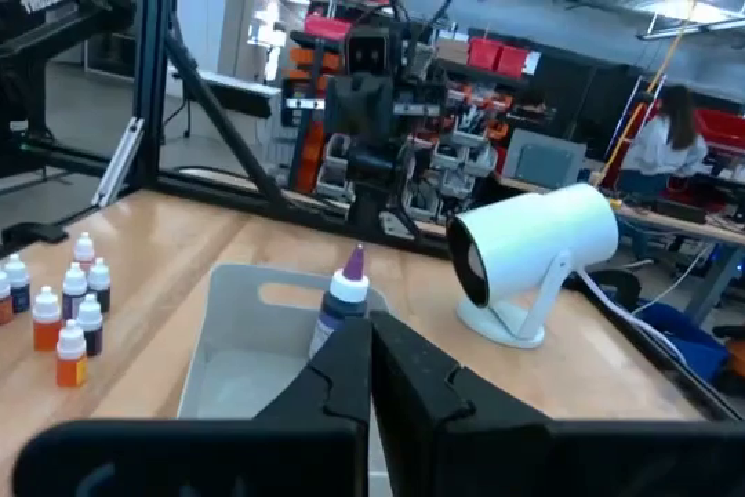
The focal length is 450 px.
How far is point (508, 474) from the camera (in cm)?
4.2
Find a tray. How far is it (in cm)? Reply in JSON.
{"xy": [254, 340], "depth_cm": 37.3}
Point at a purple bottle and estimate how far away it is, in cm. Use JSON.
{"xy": [342, 305], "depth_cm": 32.7}
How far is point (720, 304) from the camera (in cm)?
290.8
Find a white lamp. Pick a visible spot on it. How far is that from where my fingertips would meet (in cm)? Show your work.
Where the fingertips would meet: pixel (368, 326), depth ~ 10.9 cm
White lamp: pixel (530, 239), depth ~ 44.9 cm
Forward = object depth - fingertip depth = 44.9 - 10.9 = 34.0 cm
Right of the fingertips ~ 19.7 cm
Down from the fingertips ~ -2.9 cm
Total distance = sqrt(forward**2 + right**2 + down**2) = sqrt(34.0**2 + 19.7**2 + (-2.9)**2) = 39.4 cm
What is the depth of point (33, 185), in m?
2.62
